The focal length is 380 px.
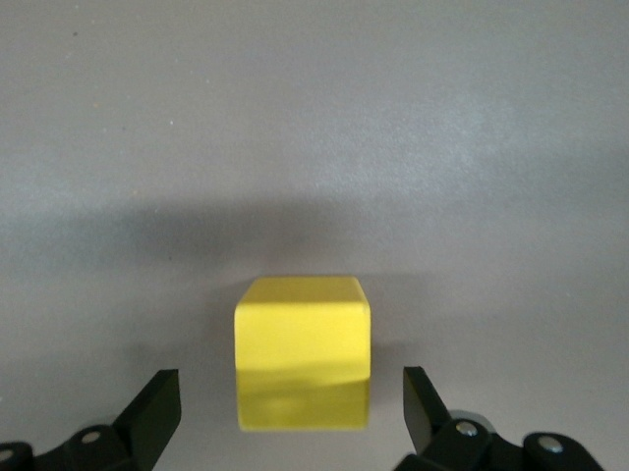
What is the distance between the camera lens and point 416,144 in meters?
0.182

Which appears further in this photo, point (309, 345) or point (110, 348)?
point (110, 348)

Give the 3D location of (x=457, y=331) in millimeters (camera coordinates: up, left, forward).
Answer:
(-48, -71, 191)

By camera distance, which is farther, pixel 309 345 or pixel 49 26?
pixel 49 26

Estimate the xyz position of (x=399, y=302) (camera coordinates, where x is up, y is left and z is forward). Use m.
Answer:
(-0.033, -0.041, 0.190)

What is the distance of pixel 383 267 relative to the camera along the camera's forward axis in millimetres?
188

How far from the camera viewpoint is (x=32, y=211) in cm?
18.5

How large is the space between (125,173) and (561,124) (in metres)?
0.212

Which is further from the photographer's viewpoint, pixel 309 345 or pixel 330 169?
pixel 330 169

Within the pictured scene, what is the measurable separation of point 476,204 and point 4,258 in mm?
235

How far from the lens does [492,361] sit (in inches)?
7.59

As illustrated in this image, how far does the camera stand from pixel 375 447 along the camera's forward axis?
0.648 ft

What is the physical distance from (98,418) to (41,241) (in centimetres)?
9.5

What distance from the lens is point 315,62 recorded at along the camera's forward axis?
17.9 centimetres

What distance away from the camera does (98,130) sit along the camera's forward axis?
7.14 inches

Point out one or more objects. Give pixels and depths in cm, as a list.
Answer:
- block (303,350): 13.8 cm

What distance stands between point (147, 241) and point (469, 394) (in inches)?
7.09

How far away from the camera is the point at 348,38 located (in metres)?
0.178
